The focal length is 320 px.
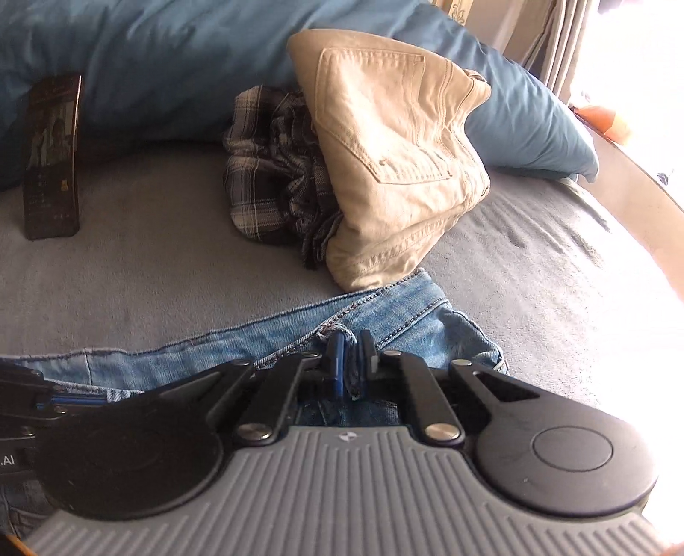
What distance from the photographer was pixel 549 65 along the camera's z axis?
863 mm

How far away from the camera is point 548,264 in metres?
0.329

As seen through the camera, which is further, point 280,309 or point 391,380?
point 280,309

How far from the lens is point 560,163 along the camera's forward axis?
1.539 feet

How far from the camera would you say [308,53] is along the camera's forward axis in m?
0.201

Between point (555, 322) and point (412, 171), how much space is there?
0.201 metres

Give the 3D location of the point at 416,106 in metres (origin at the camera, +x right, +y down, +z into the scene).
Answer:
(0.063, -0.153, 0.269)

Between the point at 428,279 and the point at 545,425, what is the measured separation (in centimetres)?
17.2

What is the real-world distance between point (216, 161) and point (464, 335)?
0.974 ft

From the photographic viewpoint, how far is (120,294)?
184 millimetres

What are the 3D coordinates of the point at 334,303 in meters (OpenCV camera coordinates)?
(-0.010, 0.023, 0.217)

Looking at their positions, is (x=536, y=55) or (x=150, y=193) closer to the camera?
(x=150, y=193)

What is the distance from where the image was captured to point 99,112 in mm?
217

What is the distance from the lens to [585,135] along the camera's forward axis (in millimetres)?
473

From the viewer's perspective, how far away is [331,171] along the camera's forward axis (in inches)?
8.25

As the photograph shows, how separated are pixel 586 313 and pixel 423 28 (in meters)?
0.431

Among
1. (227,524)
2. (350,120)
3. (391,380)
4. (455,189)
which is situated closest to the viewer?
(227,524)

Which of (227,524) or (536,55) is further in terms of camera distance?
(536,55)

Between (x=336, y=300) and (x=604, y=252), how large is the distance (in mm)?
466

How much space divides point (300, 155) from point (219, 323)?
143mm

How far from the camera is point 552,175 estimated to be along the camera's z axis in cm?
53.3

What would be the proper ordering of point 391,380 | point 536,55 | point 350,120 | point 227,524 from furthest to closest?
point 536,55 → point 350,120 → point 391,380 → point 227,524

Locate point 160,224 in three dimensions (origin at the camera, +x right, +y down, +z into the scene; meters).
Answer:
(-0.161, -0.038, 0.237)
